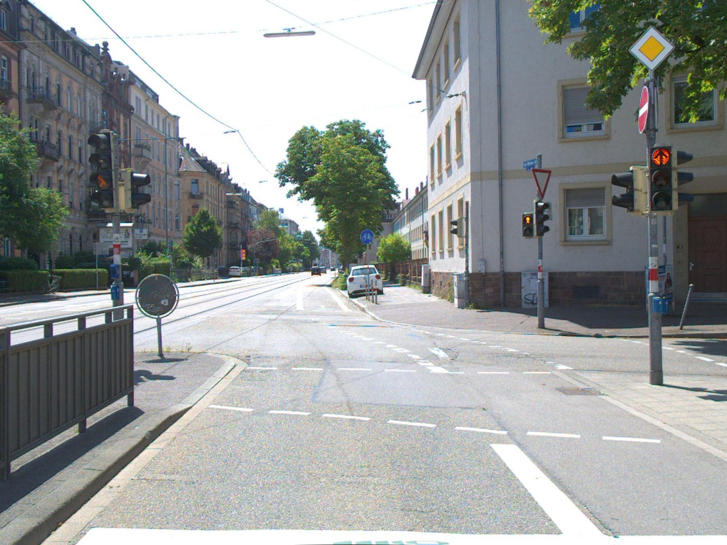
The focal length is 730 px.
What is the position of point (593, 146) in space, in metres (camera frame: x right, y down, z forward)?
(6.90, -3.61, 22.15)

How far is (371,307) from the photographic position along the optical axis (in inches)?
1078

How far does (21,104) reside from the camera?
4959 cm

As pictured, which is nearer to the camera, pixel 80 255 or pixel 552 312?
pixel 552 312

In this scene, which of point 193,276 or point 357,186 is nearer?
point 357,186

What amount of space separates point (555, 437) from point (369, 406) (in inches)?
85.4

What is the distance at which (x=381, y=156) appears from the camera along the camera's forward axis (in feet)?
211

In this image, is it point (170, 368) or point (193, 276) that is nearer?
point (170, 368)

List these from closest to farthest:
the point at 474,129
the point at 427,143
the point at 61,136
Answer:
the point at 474,129 < the point at 427,143 < the point at 61,136

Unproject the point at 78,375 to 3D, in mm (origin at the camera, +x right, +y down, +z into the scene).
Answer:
(-2363, 815, 6051)

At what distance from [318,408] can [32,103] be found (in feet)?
163

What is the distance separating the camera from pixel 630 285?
71.4 ft

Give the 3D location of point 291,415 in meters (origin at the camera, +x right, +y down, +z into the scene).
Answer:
(-0.75, 1.42, 7.61)

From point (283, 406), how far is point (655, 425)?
154 inches

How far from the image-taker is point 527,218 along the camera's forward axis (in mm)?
19276

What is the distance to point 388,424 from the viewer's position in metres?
7.36

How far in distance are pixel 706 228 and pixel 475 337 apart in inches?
385

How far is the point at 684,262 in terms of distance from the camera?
850 inches

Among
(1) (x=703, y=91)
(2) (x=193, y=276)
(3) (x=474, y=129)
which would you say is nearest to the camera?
(1) (x=703, y=91)

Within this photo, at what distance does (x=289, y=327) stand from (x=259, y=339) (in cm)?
309

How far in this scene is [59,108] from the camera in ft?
184

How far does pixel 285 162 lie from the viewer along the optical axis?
6121cm

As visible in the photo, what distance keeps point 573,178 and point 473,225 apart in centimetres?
330
